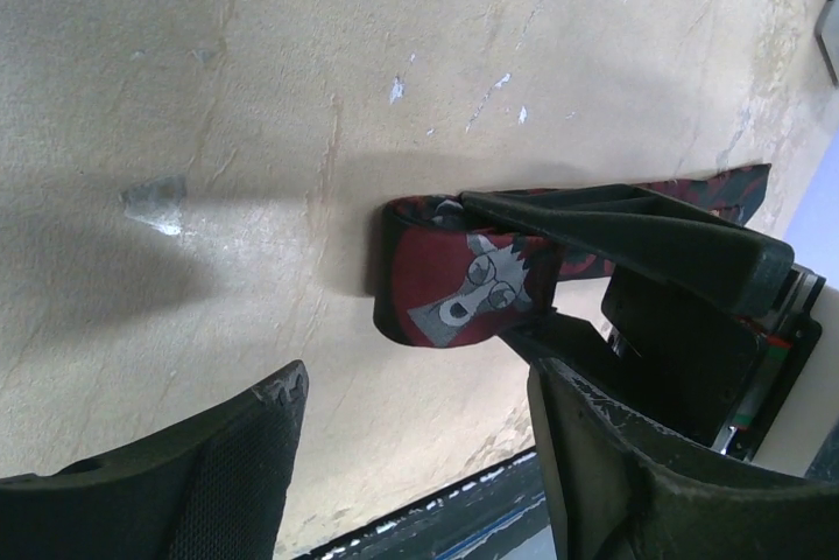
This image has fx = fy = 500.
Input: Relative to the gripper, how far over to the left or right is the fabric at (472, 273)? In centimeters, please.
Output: right 1.5 cm
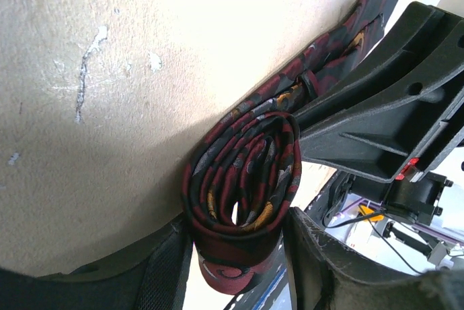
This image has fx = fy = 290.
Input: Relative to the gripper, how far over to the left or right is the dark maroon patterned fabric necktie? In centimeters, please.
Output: left 0.1 cm
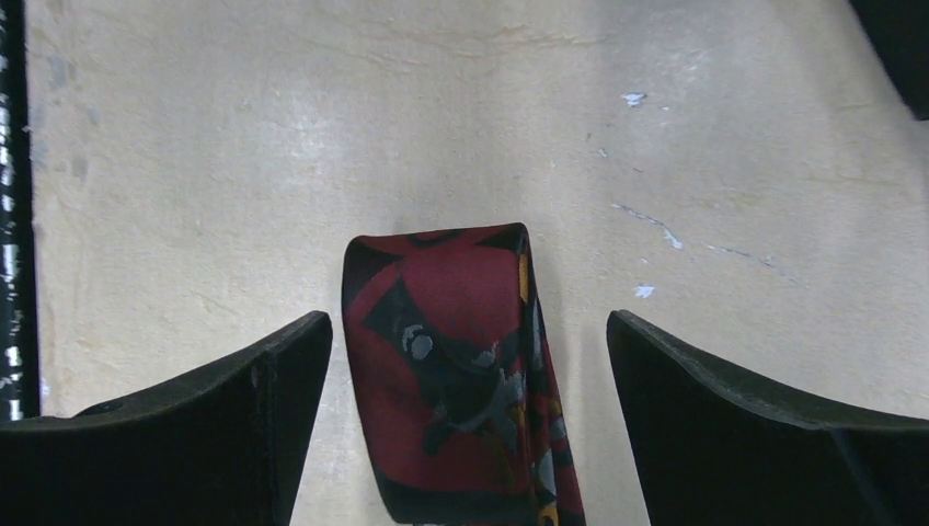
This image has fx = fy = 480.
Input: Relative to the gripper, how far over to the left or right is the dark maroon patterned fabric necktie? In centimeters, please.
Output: left 0.5 cm
